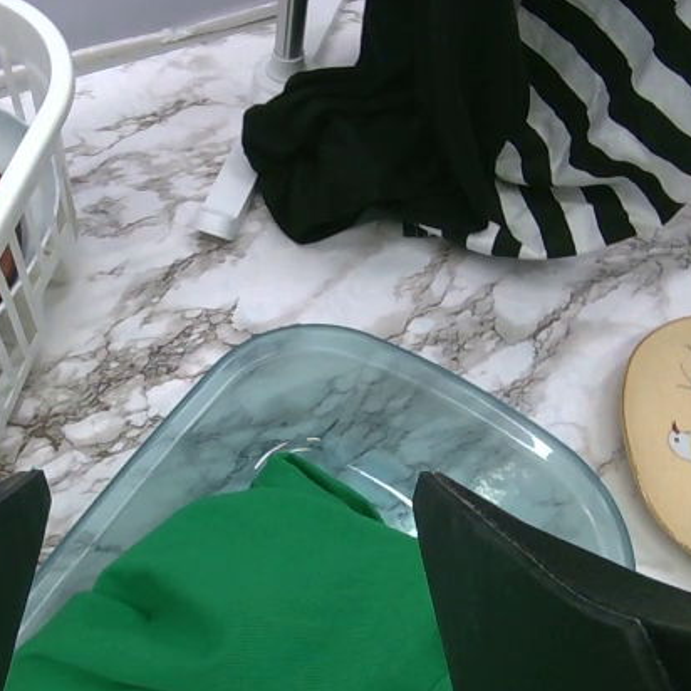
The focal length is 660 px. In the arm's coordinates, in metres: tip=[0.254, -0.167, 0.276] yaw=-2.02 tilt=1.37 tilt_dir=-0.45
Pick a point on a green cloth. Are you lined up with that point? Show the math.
Green cloth: pixel (250, 656)
Going straight down, the gripper lands at: (231, 616)
Error right in the picture: about 0.008 m
Error up in the picture: about -0.016 m
Picture right, in the arm's axes = (cos(yaw), sin(yaw)) = (cos(-2.02), sin(-2.02)) = (-0.434, -0.901)
Picture up, in the arm's axes = (-sin(yaw), cos(yaw)) = (0.901, -0.434)
Move = error right * picture right + error up * picture up = 0.008 * (-0.434, -0.901) + (-0.016) * (0.901, -0.434) = (-0.018, 0.000) m
Target = tip + move = (0.254, -0.167) + (-0.018, 0.000) = (0.236, -0.167) m
Length of the move = sqrt((-0.018)^2 + 0.000^2) = 0.018 m
Lined up (within 0.02 m)? 0.018 < 0.02, so yes
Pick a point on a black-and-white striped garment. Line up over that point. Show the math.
Black-and-white striped garment: pixel (649, 86)
Going straight down, the gripper lands at: (231, 616)
Error right in the picture: about 0.241 m
Error up in the picture: about 0.294 m
Picture right, in the arm's axes = (cos(yaw), sin(yaw)) = (cos(-2.02), sin(-2.02)) = (-0.434, -0.901)
Picture up, in the arm's axes = (-sin(yaw), cos(yaw)) = (0.901, -0.434)
Move = error right * picture right + error up * picture up = 0.241 * (-0.434, -0.901) + 0.294 * (0.901, -0.434) = (0.160, -0.345) m
Target = tip + move = (0.254, -0.167) + (0.160, -0.345) = (0.414, -0.512) m
Length of the move = sqrt(0.160^2 + (-0.345)^2) = 0.380 m
Lined up before moving (within 0.02 m)? 0.380 >= 0.02, so no
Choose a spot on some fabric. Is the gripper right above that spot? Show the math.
Fabric: pixel (530, 124)
Going straight down, the gripper lands at: (231, 616)
Error right in the picture: about 0.211 m
Error up in the picture: about 0.353 m
Picture right, in the arm's axes = (cos(yaw), sin(yaw)) = (cos(-2.02), sin(-2.02)) = (-0.434, -0.901)
Picture up, in the arm's axes = (-sin(yaw), cos(yaw)) = (0.901, -0.434)
Move = error right * picture right + error up * picture up = 0.211 * (-0.434, -0.901) + 0.353 * (0.901, -0.434) = (0.226, -0.343) m
Target = tip + move = (0.254, -0.167) + (0.226, -0.343) = (0.480, -0.510) m
Length of the move = sqrt(0.226^2 + (-0.343)^2) = 0.411 m
Lined up (within 0.02 m)? 0.411 >= 0.02, so no
